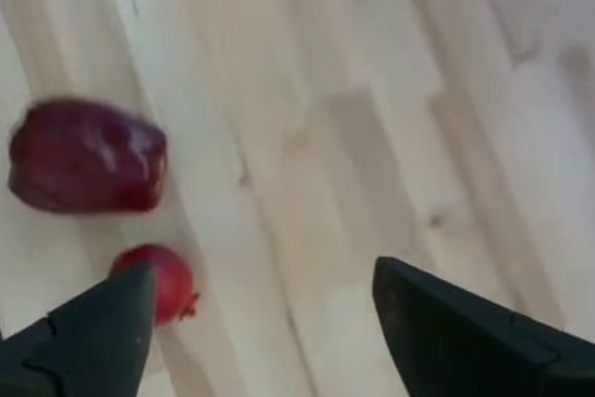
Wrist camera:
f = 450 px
From the look of it, the red fruit located at (88, 153) is 23 centimeters from the camera.
Side to side, the width of the red fruit located at (88, 153) is about 8 centimeters.
